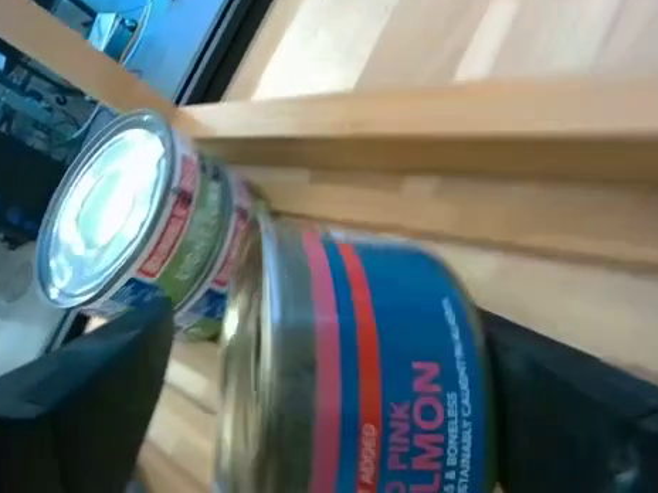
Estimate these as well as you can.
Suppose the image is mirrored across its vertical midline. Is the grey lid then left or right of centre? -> right
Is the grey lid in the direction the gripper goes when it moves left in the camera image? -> yes
